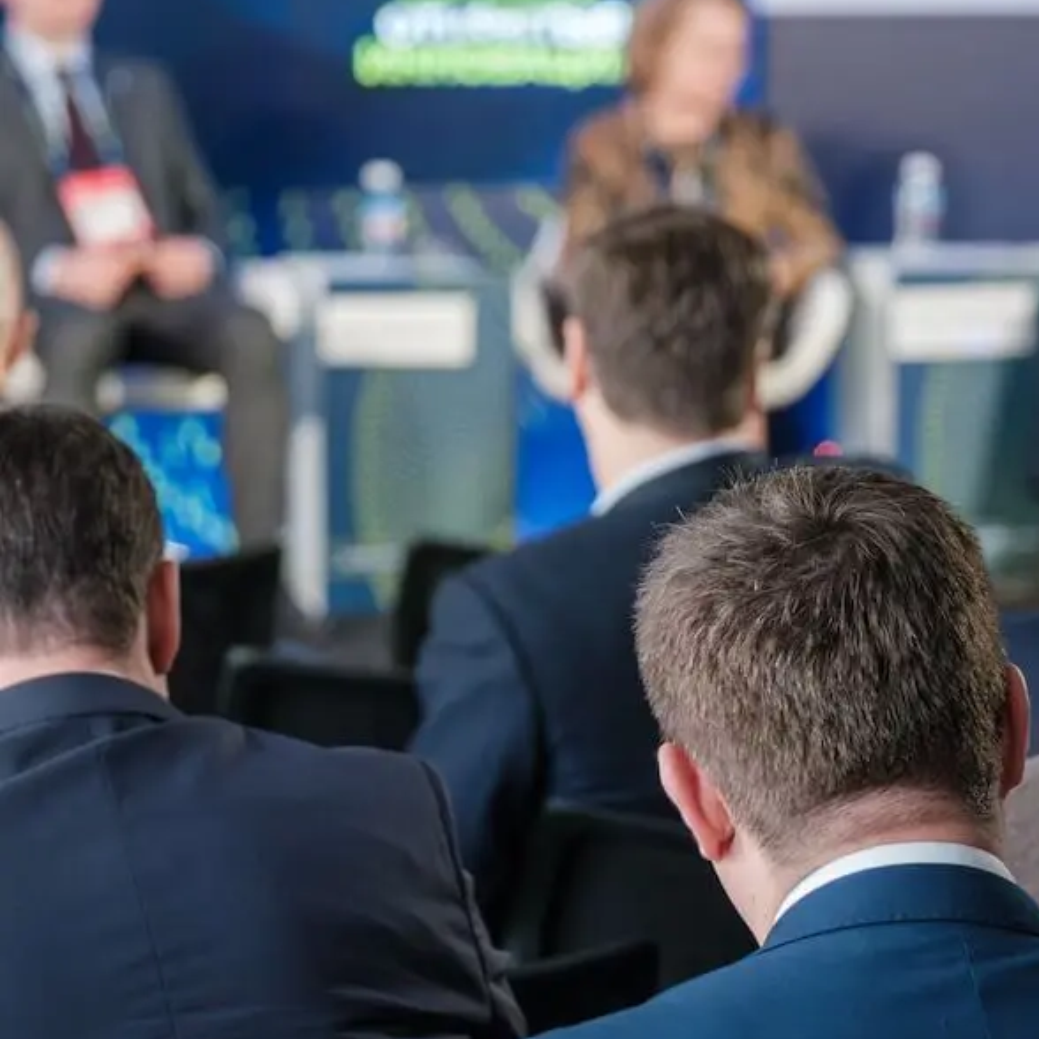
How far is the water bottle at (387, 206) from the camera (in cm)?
1244.8
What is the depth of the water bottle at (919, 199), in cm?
1303.0
